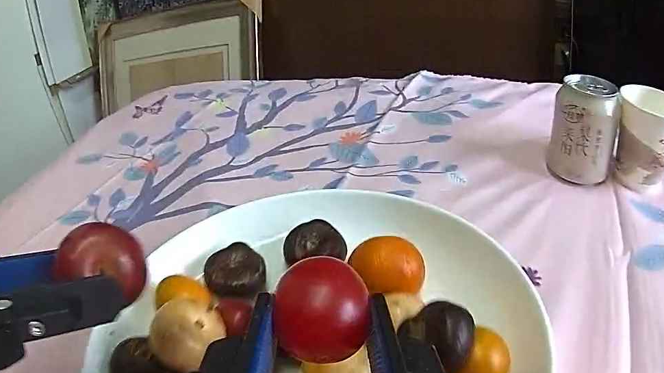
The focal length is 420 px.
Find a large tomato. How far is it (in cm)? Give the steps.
Pixel: (321, 302)
Opposite edges: (321, 256), (321, 363)
Span in pixels = 363 - 256 = 107 px
Actual span: about 3.1 cm
Distance = focal length * actual span / span in pixels = 420 * 3.1 / 107 = 12.2 cm
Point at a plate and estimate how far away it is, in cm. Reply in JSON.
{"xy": [469, 272], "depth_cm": 24.7}
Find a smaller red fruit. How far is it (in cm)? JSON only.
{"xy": [234, 312], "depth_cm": 22.5}
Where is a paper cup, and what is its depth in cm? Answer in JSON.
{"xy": [652, 117], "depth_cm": 26.8}
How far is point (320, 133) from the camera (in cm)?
47.4
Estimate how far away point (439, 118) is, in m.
0.466
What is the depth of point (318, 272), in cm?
12.0
